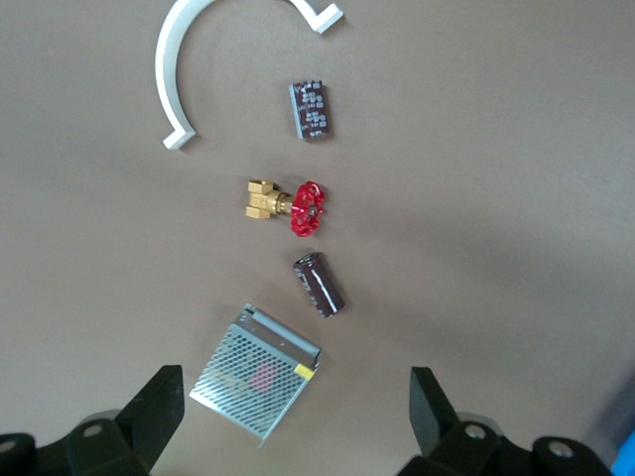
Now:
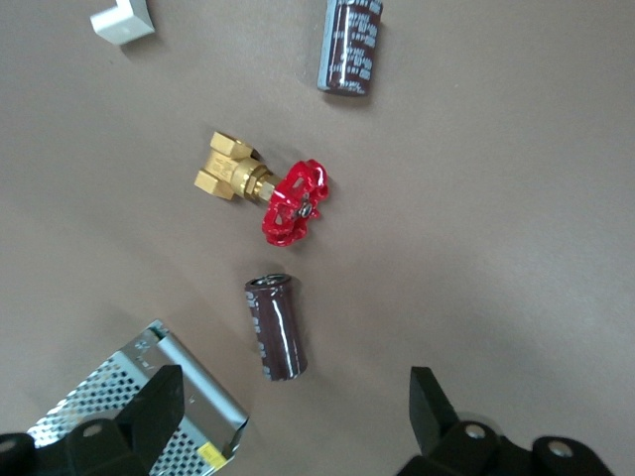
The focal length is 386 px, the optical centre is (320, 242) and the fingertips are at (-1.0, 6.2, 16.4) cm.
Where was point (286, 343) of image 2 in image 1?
[327, 294]
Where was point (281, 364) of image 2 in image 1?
[328, 306]
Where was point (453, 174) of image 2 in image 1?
[399, 160]
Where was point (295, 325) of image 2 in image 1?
[329, 281]
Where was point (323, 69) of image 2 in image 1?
[298, 129]
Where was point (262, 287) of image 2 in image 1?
[303, 263]
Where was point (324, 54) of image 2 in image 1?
[296, 120]
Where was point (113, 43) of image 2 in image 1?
[175, 148]
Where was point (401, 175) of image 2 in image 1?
[366, 171]
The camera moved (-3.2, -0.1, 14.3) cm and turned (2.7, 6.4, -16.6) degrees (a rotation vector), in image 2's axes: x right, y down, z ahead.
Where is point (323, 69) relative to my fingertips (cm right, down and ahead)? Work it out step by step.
Match in image 1: (298, 129)
Lens distortion: small
Corrected for the turn = (298, 129) rotated by (-2.7, -6.4, 16.6) degrees = (286, 140)
Shift in y = 140 - 69 = 71 px
Pixels from centre = 140 - 242 = -102 px
Depth = (focal length × move down - pixels from centre × move ahead) / shift = (386 × (-0.1) - (-102) × 14.3) / 71 = (-38.6 - (-1458.6)) / 71 = 1420 / 71 = 20.0 cm
Right of the camera = (x - centre x) × depth / focal length = (323 - 320) × 20.0 / 386 = 0.2 cm
Down from the camera = (y - centre y) × depth / focal length = (69 - 242) × 20.0 / 386 = -9.0 cm
From the fingertips = (right, down, depth) - fingertips = (0.2, -9.0, 20.0) - (-1.0, 6.2, 16.4) = (1.2, -15.2, 3.6) cm
Between the fingers? no
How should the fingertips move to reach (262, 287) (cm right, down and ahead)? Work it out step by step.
Match in image 1: (303, 263)
Lens distortion: small
Corrected for the turn = (303, 263) rotated by (-2.7, -6.4, 16.6) degrees = (252, 269)
Shift in y = 269 - 287 = -18 px
Pixels from centre = 269 - 242 = 27 px
Depth = (focal length × move down - pixels from centre × move ahead) / shift = (386 × (-0.1) - 27 × 14.3) / (-18) = (-38.6 - 386.1) / (-18) = -424.7 / (-18) = 23.6 cm
Right of the camera = (x - centre x) × depth / focal length = (262 - 320) × 23.6 / 386 = -3.5 cm
Down from the camera = (y - centre y) × depth / focal length = (287 - 242) × 23.6 / 386 = 2.8 cm
From the fingertips = (right, down, depth) - fingertips = (-3.5, 2.8, 23.6) - (-1.0, 6.2, 16.4) = (-2.5, -3.4, 7.2) cm
Between the fingers? no
